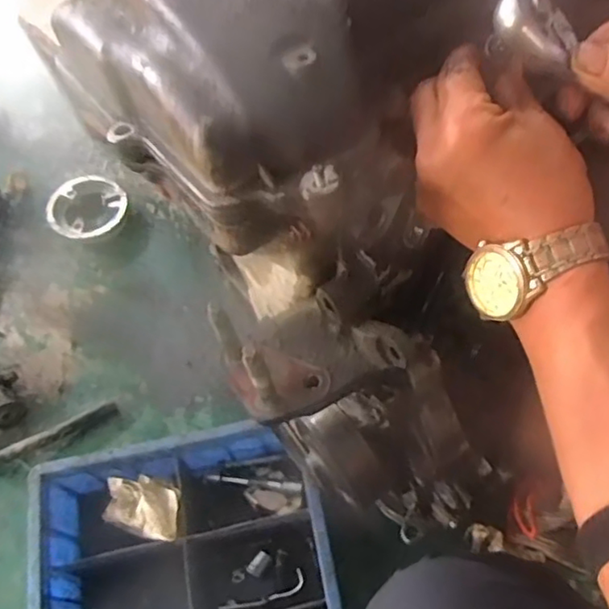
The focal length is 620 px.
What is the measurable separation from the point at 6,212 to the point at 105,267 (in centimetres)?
17.9

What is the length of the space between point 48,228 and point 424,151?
2.774 feet

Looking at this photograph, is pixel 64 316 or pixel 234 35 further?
pixel 64 316

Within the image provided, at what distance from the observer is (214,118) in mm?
292

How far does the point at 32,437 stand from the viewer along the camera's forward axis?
83.1cm

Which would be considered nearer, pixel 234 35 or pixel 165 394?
pixel 234 35

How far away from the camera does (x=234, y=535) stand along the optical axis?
28.67 inches

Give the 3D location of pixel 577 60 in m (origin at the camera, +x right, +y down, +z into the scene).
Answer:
(0.137, -0.119, 0.303)

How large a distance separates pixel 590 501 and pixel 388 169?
187mm

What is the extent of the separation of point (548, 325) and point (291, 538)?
54.8 cm

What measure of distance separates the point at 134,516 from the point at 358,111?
577 millimetres

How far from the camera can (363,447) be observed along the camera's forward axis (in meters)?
0.429

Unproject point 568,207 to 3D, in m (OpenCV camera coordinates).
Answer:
(0.129, -0.046, 0.290)

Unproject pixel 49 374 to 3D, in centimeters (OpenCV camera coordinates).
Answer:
(-33.9, 10.4, 89.4)

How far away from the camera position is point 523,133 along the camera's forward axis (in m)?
0.294

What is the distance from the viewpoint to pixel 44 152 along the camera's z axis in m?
1.164

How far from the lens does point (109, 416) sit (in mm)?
859

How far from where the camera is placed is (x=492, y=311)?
12.26 inches

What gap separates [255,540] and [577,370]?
56.2 cm

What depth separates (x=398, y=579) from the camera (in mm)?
337
